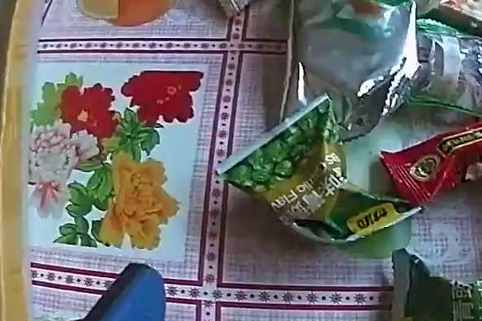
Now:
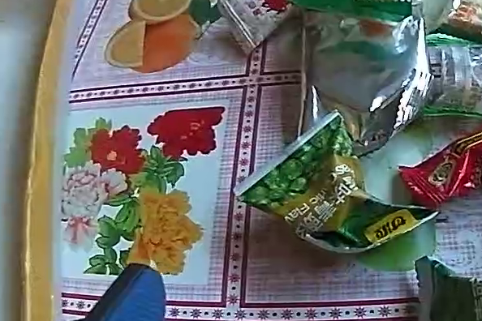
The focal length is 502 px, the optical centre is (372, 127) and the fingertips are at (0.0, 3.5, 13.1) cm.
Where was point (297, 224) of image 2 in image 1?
[283, 212]
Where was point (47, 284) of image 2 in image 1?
[19, 257]
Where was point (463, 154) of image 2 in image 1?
[450, 154]
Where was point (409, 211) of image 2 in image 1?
[392, 204]
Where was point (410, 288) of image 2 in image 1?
[384, 276]
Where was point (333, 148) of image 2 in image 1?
[323, 135]
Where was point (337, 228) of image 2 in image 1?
[323, 219]
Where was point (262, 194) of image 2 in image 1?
[246, 174]
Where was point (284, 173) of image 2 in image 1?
[268, 154]
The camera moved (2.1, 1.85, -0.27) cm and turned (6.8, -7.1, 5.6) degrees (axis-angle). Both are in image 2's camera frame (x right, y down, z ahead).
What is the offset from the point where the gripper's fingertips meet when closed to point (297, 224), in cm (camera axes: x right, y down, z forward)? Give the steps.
Match in image 1: (283, 212)
Lens distortion: small
Corrected for the turn = (283, 212) rotated by (-6.8, 7.1, -5.6) degrees = (356, 279)
Shift in x = 356 - 297 = 59 px
Pixels from centre = 356 - 372 = -16 px
Depth = (focal length × move right - pixels from centre × move ahead) / shift = (502 × 2.1 - (-16) × (-0.27)) / 59 = (1054.2 - 4.32) / 59 = 1049.88 / 59 = 17.8 cm
Right of the camera = (x - centre x) × depth / focal length = (297 - 372) × 17.8 / 502 = -2.7 cm
Down from the camera = (y - centre y) × depth / focal length = (224 - 127) × 17.8 / 502 = 3.4 cm
From the fingertips = (right, down, depth) - fingertips = (-2.7, 3.4, 17.8) - (0.0, 3.5, 13.1) = (-2.7, -0.1, 4.7) cm
Between the fingers? no
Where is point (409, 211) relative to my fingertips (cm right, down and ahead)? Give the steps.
Match in image 1: (392, 204)
Lens distortion: small
Corrected for the turn = (392, 204) rotated by (-6.8, 7.1, -5.6) degrees = (467, 262)
Shift in x = 467 - 409 = 58 px
Pixels from centre = 467 - 372 = 95 px
Depth = (focal length × move right - pixels from centre × move ahead) / shift = (502 × 2.1 - 95 × (-0.27)) / 58 = (1054.2 - (-25.65)) / 58 = 1079.85 / 58 = 18.6 cm
Right of the camera = (x - centre x) × depth / focal length = (409 - 372) × 18.6 / 502 = 1.4 cm
Down from the camera = (y - centre y) × depth / focal length = (211 - 127) × 18.6 / 502 = 3.1 cm
From the fingertips = (right, down, depth) - fingertips = (1.4, 3.1, 18.6) - (0.0, 3.5, 13.1) = (1.4, -0.4, 5.5) cm
Between the fingers? no
